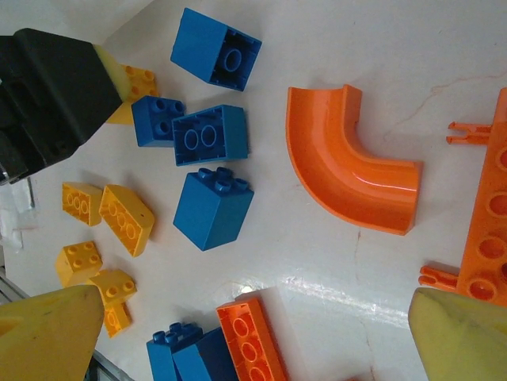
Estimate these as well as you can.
How far to go forward till I'm level with the orange arch at (348, 178)?
a. 18.4 cm b. 6.8 cm c. 11.2 cm
b

How much further along its pointing direction must the tool tip go to reach the level of the studded bar at (487, 238)?
a. 4.4 cm b. 8.6 cm c. 1.2 cm d. 2.3 cm
d

What left/right and up/down correction puts the curved arch at (348, 163) dead ahead of the jaws?
a. left: 4.4 cm and up: 1.7 cm b. right: 4.4 cm and up: 1.7 cm
b

What's the forward offset of the curved arch at (348, 163) from the fingertips along the tool axis?
a. 6.9 cm b. 4.8 cm c. 2.3 cm d. 3.3 cm
a

Side offset from my fingertips to the studded bar at (487, 238)?
a. left: 8.3 cm b. right: 8.3 cm
b

